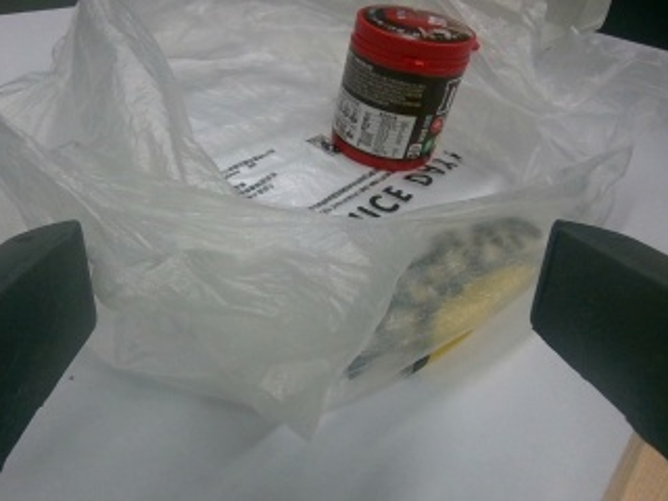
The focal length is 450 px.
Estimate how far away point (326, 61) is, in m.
0.345
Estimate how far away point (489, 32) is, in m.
0.282
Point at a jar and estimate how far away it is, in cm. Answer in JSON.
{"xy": [403, 88], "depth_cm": 23.3}
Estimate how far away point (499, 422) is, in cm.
15.8
